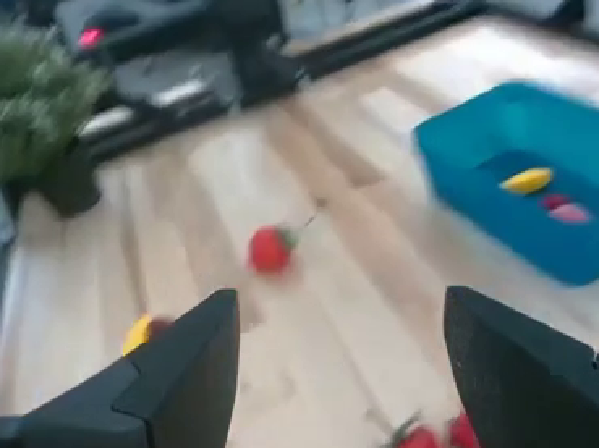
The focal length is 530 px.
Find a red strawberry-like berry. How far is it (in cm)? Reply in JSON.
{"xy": [271, 245], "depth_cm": 44.6}
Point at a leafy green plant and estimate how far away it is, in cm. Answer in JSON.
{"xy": [2, 117], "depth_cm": 49.4}
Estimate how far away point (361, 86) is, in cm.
71.2
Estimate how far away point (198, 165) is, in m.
0.647
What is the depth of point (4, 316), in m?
0.505
